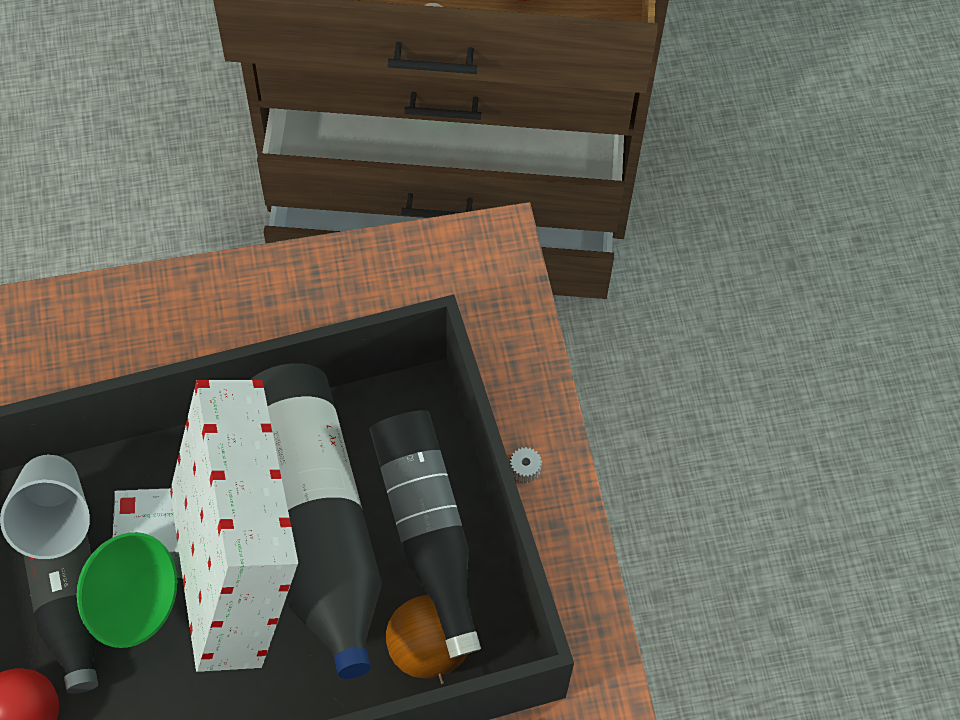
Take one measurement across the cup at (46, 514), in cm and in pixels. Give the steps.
Actual span ≈ 9.6 cm
Opposite edges: (26, 555), (72, 465)
Span in pixels = √((72 - 26)² + (555 - 465)²) = 101 px
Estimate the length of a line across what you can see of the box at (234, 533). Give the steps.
Actual span ≈ 26.4 cm
Opposite edges: (212, 380), (254, 667)
Span in pixels = √((254 - 212)² + (667 - 380)²) = 290 px
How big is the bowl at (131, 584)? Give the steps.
Actual span ≈ 10.4 cm
Opposite edges: (88, 628), (167, 549)
Span in pixels = √((167 - 88)² + (628 - 549)²) = 112 px
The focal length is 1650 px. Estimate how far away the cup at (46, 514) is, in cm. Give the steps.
Depth = focal length × actual span / span in pixels = 1650 × 9.6 / 101 = 156.8 cm
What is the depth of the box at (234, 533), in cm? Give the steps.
Depth = focal length × actual span / span in pixels = 1650 × 26.4 / 290 = 150.2 cm
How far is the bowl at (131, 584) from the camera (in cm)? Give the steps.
Depth = focal length × actual span / span in pixels = 1650 × 10.4 / 112 = 153.2 cm
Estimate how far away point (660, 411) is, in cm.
252.3
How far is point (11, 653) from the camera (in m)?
1.623
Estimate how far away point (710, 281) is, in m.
2.627
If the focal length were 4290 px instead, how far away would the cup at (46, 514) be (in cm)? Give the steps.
Depth = focal length × actual span / span in pixels = 4290 × 9.6 / 101 = 407.8 cm
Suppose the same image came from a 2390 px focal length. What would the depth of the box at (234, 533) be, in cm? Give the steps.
Depth = focal length × actual span / span in pixels = 2390 × 26.4 / 290 = 217.6 cm
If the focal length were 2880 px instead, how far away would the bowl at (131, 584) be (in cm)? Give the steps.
Depth = focal length × actual span / span in pixels = 2880 × 10.4 / 112 = 267.4 cm
